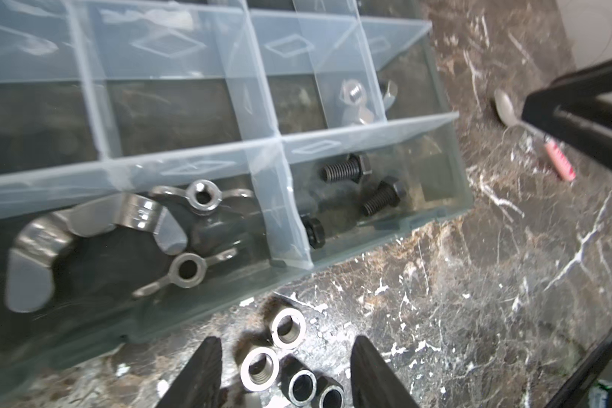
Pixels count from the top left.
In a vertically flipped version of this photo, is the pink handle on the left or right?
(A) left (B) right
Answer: B
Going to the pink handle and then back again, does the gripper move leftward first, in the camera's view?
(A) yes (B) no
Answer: B
